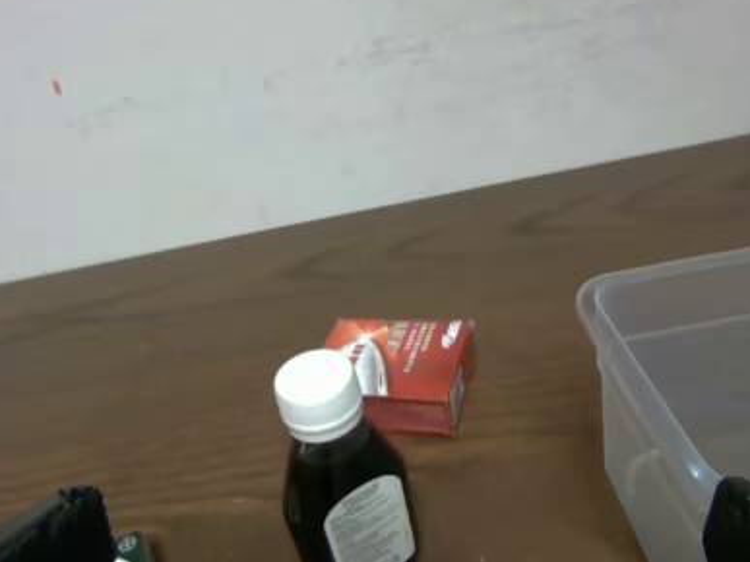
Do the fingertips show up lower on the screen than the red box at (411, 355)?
yep

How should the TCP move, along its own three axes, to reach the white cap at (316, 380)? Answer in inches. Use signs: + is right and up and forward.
[-1.0, -2.1, 4.5]

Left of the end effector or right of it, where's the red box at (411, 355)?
right

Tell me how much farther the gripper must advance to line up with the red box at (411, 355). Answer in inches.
9.0

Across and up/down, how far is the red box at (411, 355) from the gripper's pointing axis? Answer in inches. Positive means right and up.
[0.4, -4.5]

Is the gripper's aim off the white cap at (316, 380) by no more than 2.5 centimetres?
nope

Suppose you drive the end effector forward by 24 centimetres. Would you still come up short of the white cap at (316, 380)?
nope

